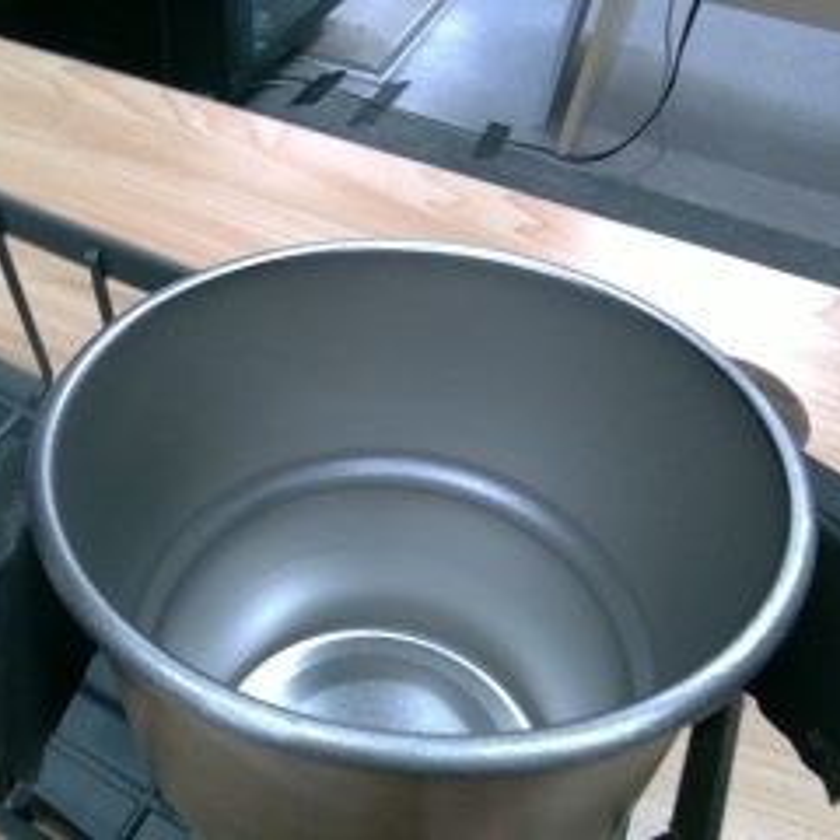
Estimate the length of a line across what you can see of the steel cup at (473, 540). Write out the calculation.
Physical span ≈ 6.7 cm
Edge pixels: (36, 540), (817, 540)
Span in pixels = 817 - 36 = 781 px
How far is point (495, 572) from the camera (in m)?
0.115
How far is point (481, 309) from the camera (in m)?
0.096
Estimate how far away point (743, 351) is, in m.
0.281
